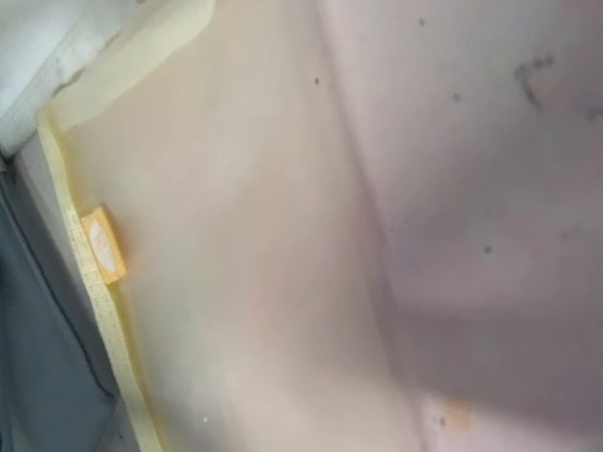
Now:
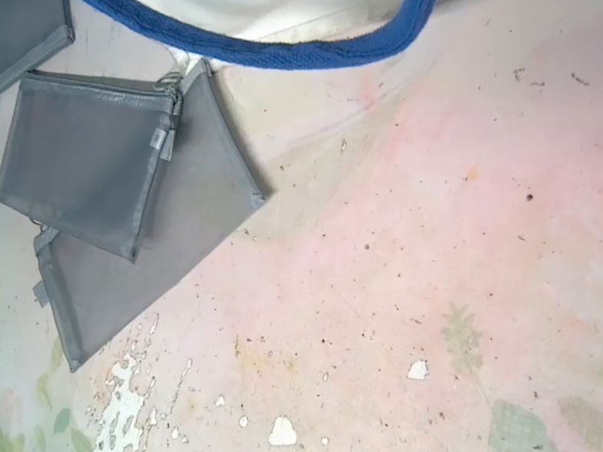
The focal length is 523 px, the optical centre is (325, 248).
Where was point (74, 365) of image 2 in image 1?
out of view
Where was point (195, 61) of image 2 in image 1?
out of view
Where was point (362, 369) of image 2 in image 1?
out of view
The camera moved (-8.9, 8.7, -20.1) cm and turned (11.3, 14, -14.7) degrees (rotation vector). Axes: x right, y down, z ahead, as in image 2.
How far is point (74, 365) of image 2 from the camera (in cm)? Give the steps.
Same point in image 1: out of view, so can't triangulate
Depth ≈ 43.4 cm
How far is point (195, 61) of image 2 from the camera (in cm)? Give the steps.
Same point in image 1: out of view, so can't triangulate
Depth ≈ 39.3 cm
